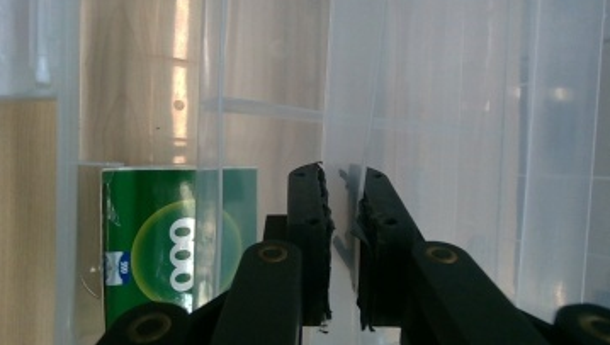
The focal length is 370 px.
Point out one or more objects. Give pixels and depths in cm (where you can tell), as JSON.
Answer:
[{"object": "thin clear plastic panel", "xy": [342, 96]}, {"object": "green pack", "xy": [158, 248], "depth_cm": 16.8}]

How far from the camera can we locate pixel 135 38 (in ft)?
0.772

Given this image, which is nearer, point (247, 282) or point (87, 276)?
point (247, 282)

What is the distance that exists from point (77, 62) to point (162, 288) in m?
0.147

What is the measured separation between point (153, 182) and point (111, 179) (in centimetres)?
1.7

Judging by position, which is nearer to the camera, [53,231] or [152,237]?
[152,237]

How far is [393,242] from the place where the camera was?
0.077 metres

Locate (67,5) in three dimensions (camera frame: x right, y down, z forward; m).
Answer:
(-0.087, -0.061, 0.133)

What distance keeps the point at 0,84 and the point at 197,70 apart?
125mm

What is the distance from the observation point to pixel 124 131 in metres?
0.233

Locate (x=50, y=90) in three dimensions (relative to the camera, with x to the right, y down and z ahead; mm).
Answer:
(-94, -30, 134)

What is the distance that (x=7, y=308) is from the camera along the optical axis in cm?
20.4

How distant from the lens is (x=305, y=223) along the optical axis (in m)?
0.081

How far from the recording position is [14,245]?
20.4 centimetres

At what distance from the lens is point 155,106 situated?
0.793ft

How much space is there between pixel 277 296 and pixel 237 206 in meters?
0.131

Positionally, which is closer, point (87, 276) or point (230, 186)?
point (230, 186)

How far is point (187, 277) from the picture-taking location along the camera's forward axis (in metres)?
0.175
